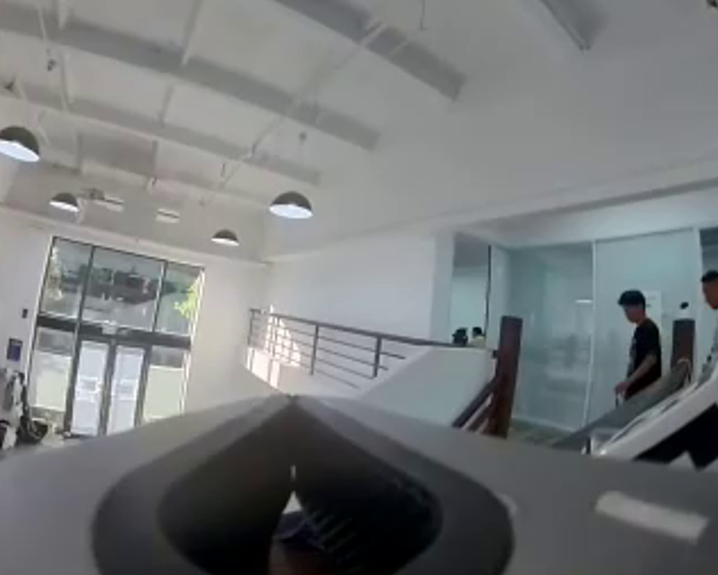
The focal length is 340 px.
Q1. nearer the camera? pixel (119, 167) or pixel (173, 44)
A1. Pixel (173, 44) sits closer.

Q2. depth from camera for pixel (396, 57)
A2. Maybe 2.30 metres.

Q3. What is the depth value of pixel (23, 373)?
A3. Around 3.75 metres.

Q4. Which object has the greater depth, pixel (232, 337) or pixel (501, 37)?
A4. The more distant is pixel (232, 337).

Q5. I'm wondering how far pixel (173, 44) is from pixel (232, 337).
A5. I get 4.69 metres.

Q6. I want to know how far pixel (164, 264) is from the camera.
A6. About 5.22 metres.

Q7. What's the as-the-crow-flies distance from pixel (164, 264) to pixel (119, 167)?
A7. Around 1.94 metres, point to point.

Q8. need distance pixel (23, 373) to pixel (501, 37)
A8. That's roughly 7.20 metres.

